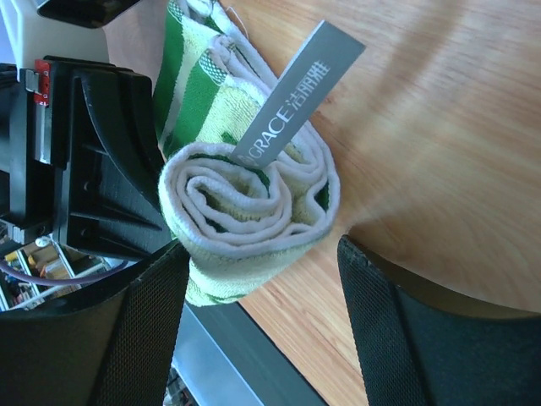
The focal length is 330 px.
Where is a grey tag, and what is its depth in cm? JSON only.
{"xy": [327, 54], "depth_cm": 8.6}
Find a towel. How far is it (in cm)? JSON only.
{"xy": [245, 222], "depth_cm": 12.5}
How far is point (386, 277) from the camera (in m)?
0.097
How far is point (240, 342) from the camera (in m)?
0.317
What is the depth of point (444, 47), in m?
0.088
